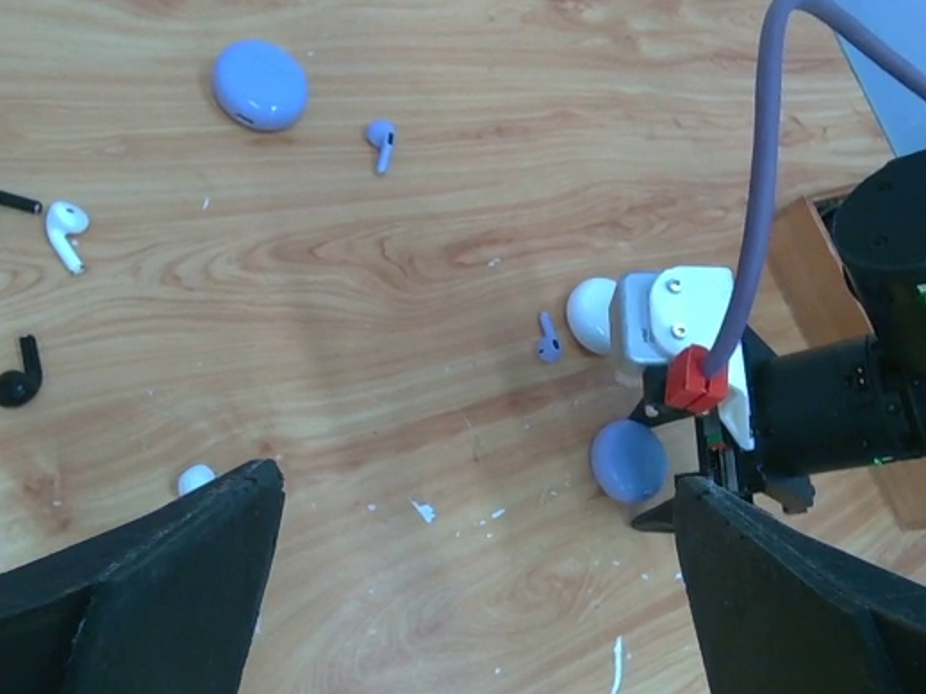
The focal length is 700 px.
I need to move sideways to line up with the pale purple charging case near [259, 82], and the move is 0.118 m to the left.
The remaining forward travel before the fingers are even with the black earbud near [13, 388] is 0.097 m.
Along the tool axis, the white earbud near [65, 222] sits beyond the tool tip by 0.172 m.
With the gripper as reference, the white earbud near [65, 222] sits to the left.
The TCP must translate sideways to align with the black earbud near [13, 388], by 0.190 m to the left.
Along where the gripper points, the separation between its tips and the pale purple charging case near [259, 82] is 0.274 m.
